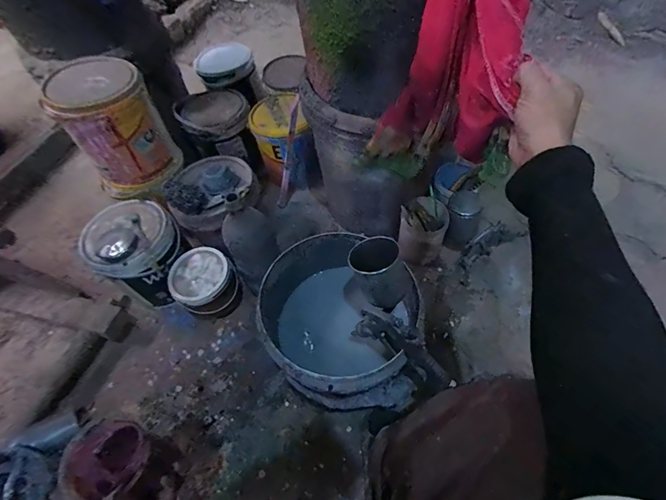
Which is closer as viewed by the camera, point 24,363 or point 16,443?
point 16,443

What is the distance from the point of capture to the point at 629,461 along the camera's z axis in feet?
0.70

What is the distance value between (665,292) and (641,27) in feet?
4.41

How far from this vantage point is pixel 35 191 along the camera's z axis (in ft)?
4.52

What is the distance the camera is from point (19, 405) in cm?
89.3

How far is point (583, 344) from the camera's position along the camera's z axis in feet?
0.86

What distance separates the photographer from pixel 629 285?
0.842 feet

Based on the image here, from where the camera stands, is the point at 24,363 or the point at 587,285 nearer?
the point at 587,285

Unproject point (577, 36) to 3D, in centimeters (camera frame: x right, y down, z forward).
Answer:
(110.8, -96.2, 158.6)

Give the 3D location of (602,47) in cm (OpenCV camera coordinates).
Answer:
(115.8, -86.8, 149.9)

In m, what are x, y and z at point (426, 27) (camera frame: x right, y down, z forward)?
(0.114, -0.269, 0.442)

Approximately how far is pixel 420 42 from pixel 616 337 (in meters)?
0.39

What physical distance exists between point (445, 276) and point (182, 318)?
67.3 cm

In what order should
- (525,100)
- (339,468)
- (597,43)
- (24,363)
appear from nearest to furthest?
(525,100)
(339,468)
(24,363)
(597,43)

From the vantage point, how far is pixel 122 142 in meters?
0.88

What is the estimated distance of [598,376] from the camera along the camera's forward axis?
247 millimetres

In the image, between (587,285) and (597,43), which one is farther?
(597,43)

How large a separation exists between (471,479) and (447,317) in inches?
22.59

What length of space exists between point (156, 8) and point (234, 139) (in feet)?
3.80

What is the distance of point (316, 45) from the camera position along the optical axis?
2.052ft

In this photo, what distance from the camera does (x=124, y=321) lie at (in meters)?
0.96

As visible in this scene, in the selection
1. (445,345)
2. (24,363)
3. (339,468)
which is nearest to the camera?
(339,468)

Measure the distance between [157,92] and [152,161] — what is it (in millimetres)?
274
